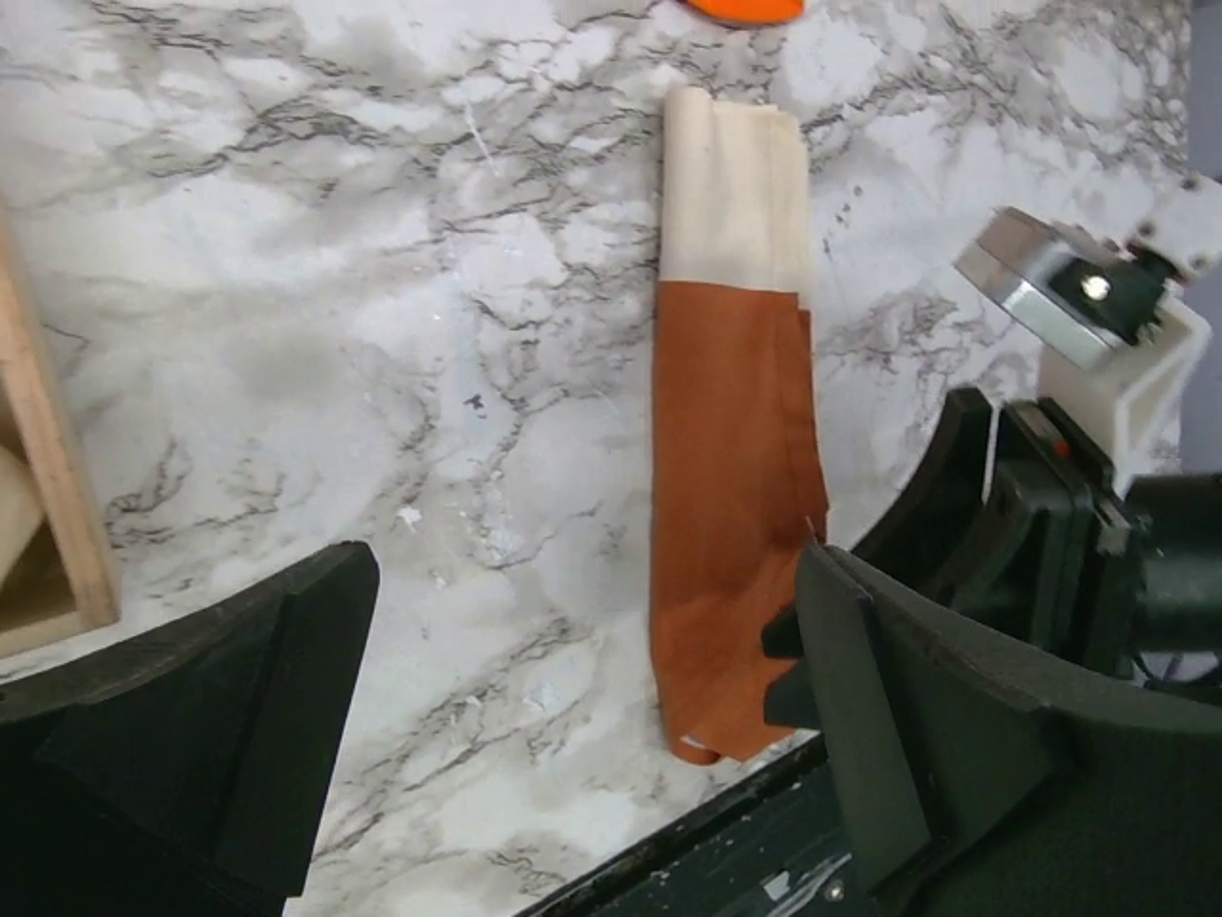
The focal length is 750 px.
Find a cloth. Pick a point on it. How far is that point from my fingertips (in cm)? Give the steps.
Where the fingertips would meet: at (583, 562), depth ≈ 14.9 cm
Cloth: at (739, 495), depth ≈ 32.9 cm
Ahead = object depth - fingertip depth = 32.9 - 14.9 = 18.0 cm
Right of the fingertips ≈ 6.0 cm
Down from the fingertips ≈ -0.7 cm
Straight-line distance = √(ahead² + right² + down²) = √(18.0² + 6.0² + (-0.7)²) = 19.0 cm
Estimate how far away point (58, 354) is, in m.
0.205
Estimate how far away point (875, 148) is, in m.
0.371
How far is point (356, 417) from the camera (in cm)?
25.0
